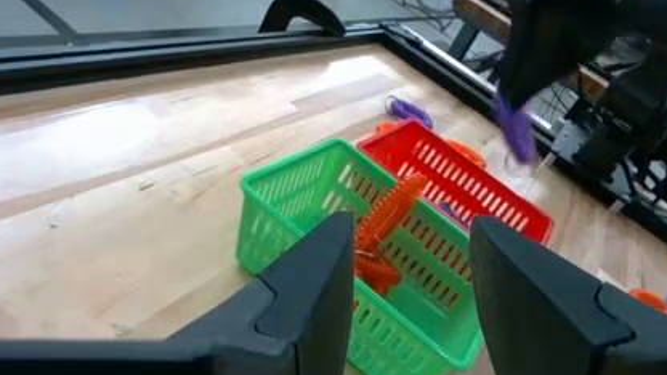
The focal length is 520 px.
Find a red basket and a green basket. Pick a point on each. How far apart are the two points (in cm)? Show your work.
Red basket: at (409, 151), depth ≈ 46.4 cm
Green basket: at (416, 332), depth ≈ 24.9 cm
Difference in the image plane ≈ 8.7 cm
Depth difference = 46.4 - 24.9 = 21.5 cm
Distance = √(difference in the image plane² + depth difference²) = √(8.7² + 21.5²) = 23.2 cm
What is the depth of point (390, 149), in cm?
43.6
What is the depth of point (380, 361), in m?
0.27
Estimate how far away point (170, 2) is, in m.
2.50
